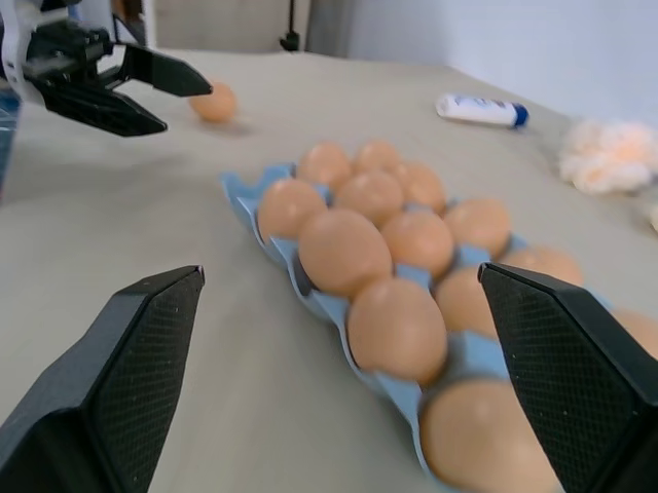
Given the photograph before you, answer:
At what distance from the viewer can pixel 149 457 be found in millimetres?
70

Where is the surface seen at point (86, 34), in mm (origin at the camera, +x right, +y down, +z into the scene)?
(-163, -143, 274)

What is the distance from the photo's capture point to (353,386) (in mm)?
188

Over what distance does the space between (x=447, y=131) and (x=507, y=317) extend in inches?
19.17

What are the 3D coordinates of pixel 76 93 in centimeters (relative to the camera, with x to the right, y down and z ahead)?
(-16.4, -9.9, 26.4)

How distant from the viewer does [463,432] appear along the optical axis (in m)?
0.141

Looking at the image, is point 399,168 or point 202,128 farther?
point 202,128

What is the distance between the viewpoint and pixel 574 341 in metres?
0.067

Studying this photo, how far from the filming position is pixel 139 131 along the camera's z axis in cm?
27.6

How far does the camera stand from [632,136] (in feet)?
1.366

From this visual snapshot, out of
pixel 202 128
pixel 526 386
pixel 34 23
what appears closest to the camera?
pixel 526 386

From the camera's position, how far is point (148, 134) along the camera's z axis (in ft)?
0.907

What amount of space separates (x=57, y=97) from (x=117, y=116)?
0.041m

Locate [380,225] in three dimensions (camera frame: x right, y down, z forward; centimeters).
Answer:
(3.3, -1.2, 24.5)

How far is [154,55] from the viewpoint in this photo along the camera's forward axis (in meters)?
0.322

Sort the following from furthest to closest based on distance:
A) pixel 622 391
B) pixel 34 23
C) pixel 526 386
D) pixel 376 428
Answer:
pixel 34 23 > pixel 376 428 > pixel 526 386 > pixel 622 391

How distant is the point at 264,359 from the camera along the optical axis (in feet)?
0.636

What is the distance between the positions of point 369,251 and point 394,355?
53 mm

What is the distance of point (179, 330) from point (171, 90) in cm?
31.0

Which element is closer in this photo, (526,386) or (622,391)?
(622,391)

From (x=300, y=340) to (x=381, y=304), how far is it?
56 millimetres

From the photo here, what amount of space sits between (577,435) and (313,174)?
0.237 m

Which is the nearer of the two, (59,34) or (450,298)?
(450,298)
